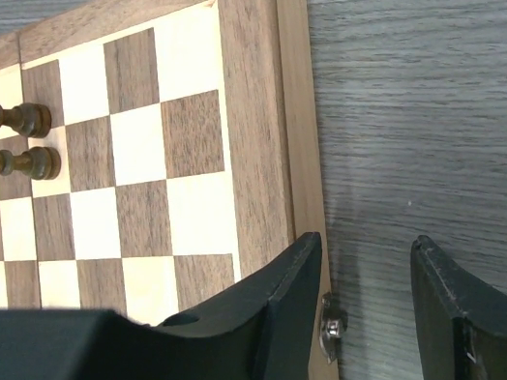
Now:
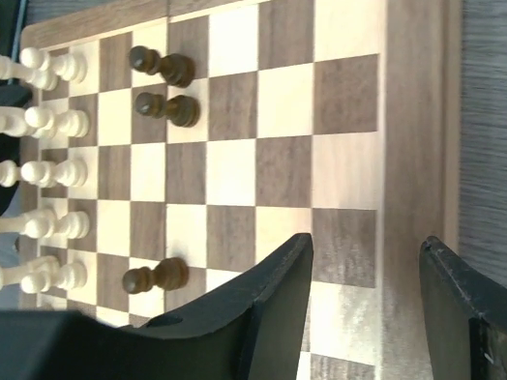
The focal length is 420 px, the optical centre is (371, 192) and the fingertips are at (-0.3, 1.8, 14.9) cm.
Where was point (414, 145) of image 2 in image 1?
[259, 182]
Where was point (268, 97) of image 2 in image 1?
[121, 142]
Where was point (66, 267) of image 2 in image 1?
out of view
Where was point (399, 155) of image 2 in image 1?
[246, 194]
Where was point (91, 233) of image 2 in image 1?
out of view
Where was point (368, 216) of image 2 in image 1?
[225, 260]
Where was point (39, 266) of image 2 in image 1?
out of view
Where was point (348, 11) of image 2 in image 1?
[186, 46]
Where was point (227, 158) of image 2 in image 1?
[91, 208]
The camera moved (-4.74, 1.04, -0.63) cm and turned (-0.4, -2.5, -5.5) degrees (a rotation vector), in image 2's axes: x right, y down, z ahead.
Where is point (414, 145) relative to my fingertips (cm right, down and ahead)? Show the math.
In image 1: (259, 182)
Lens distortion: small
With the camera's turn undone = (259, 182) rotated by (0.4, 2.5, 5.5) degrees = (280, 169)
Shift in x = 280 - 414 = -134 px
Pixels from centre = 280 - 371 = -91 px
Depth = (focal length * move right - pixels from centre * move ahead) / shift = (420 * (-4.74) - (-91) * (-0.63)) / (-134) = (-1990.8 - 57.33) / (-134) = -2048.13 / (-134) = 15.3 cm
Right of the camera = (x - centre x) * depth / focal length = (414 - 371) * 15.3 / 420 = 1.6 cm
Down from the camera = (y - centre y) * depth / focal length = (145 - 192) * 15.3 / 420 = -1.7 cm
Offset = (right, down, depth) - fingertips = (1.6, -1.7, 15.3) - (-0.3, 1.8, 14.9) = (1.9, -3.5, 0.4) cm
Would the fingertips close on that exact spot? no
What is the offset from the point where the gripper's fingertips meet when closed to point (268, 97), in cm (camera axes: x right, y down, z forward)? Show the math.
In image 1: (121, 142)
Lens distortion: small
With the camera's turn undone = (121, 142) rotated by (0.4, 2.5, 5.5) degrees = (151, 118)
Shift in x = 151 - 268 = -117 px
Pixels from centre = 151 - 371 = -220 px
Depth = (focal length * move right - pixels from centre * move ahead) / shift = (420 * (-4.74) - (-220) * (-0.63)) / (-117) = (-1990.8 - 138.6) / (-117) = -2129.4 / (-117) = 18.2 cm
Right of the camera = (x - centre x) * depth / focal length = (268 - 371) * 18.2 / 420 = -4.5 cm
Down from the camera = (y - centre y) * depth / focal length = (97 - 192) * 18.2 / 420 = -4.1 cm
Offset = (right, down, depth) - fingertips = (-4.5, -4.1, 18.2) - (-0.3, 1.8, 14.9) = (-4.2, -5.9, 3.3) cm
Would the fingertips close on that exact spot? no
